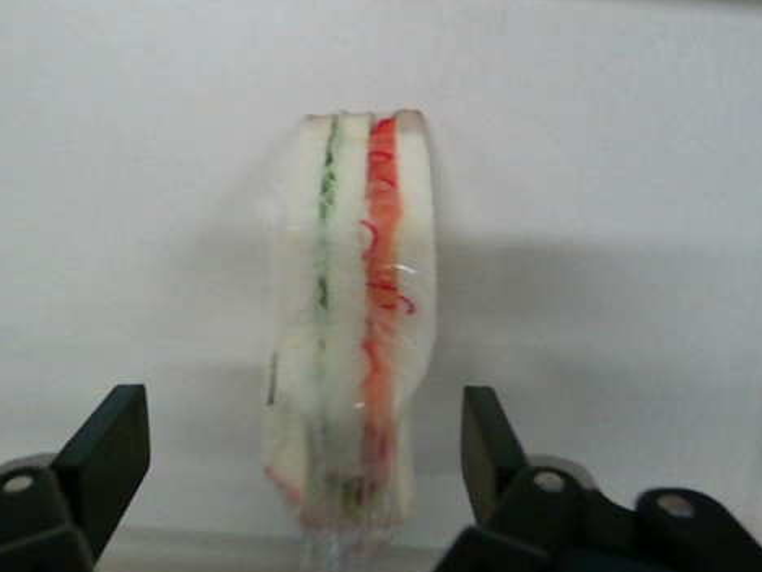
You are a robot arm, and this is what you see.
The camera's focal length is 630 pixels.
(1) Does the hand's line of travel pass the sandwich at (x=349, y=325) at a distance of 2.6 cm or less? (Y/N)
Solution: Y.
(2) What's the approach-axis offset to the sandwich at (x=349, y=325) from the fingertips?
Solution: About 36 mm.
